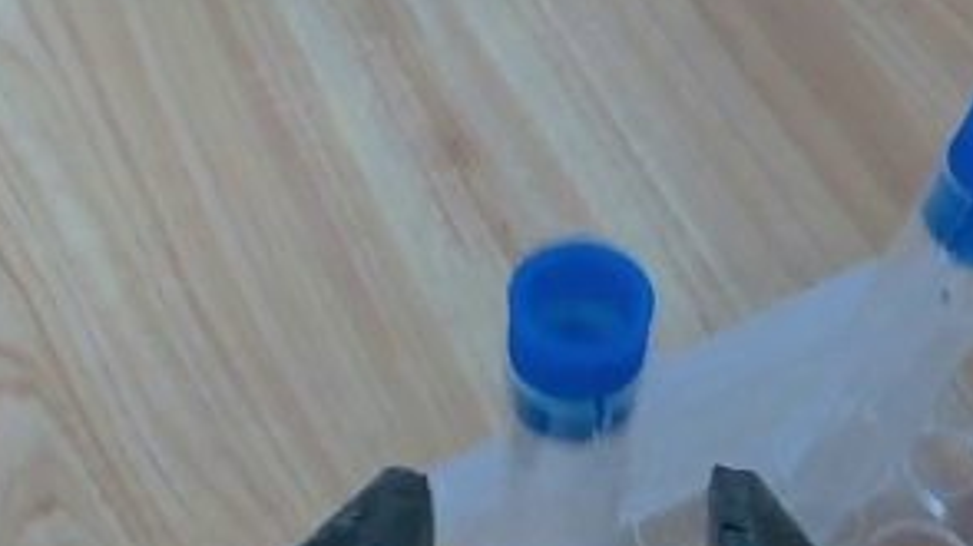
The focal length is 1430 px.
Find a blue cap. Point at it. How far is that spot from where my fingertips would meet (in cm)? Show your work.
Where the fingertips would meet: at (568, 510), depth ≈ 14.9 cm
Blue cap: at (584, 299), depth ≈ 12.2 cm
Forward = object depth − fingertip depth = 12.2 − 14.9 = -2.7 cm
Right of the fingertips ≈ 0.2 cm
Down from the fingertips ≈ -2.1 cm
Distance = √(forward² + right² + down²) = √((-2.7)² + 0.2² + (-2.1)²) = 3.4 cm
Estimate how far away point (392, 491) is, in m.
0.137
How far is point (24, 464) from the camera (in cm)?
21.5
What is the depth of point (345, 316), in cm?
22.3
